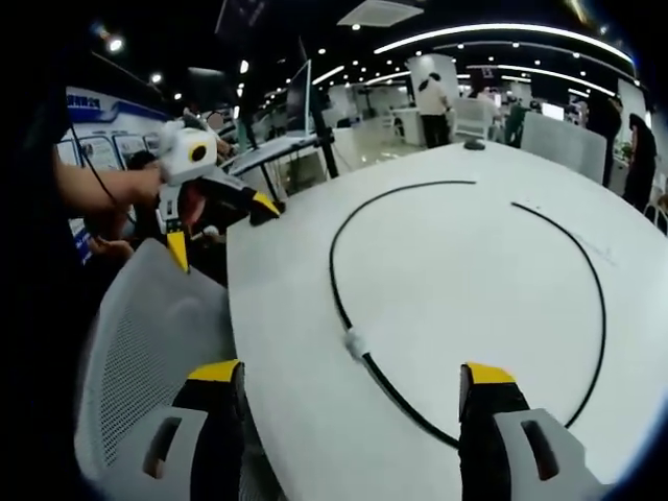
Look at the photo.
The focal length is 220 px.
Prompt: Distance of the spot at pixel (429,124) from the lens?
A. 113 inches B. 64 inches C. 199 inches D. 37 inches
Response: A.

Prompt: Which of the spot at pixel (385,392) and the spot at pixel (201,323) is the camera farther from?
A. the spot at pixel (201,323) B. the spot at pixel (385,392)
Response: A.

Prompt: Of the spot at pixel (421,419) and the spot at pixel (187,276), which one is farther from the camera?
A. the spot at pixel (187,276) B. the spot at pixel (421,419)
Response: A.

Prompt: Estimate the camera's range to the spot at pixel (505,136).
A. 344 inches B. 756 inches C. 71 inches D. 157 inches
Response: C.

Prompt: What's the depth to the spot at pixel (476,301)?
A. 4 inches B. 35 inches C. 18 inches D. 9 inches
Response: D.

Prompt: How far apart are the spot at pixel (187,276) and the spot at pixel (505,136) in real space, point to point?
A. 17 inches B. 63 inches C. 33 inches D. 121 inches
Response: D.

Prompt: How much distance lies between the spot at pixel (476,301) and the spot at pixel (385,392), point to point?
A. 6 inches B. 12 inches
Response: A.

